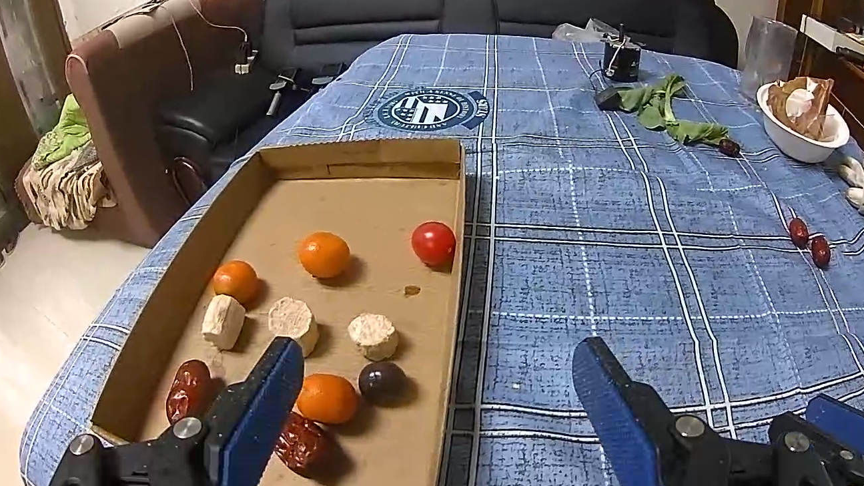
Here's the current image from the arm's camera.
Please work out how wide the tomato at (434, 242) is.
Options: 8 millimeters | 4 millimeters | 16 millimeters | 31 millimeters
31 millimeters
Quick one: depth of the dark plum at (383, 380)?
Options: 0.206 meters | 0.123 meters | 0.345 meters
0.206 meters
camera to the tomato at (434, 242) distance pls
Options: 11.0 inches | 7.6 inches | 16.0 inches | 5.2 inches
11.0 inches
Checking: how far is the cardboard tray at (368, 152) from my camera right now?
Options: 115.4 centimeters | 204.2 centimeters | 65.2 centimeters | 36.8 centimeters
36.8 centimeters
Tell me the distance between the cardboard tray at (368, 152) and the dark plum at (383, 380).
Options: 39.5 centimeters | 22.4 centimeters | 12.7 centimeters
22.4 centimeters
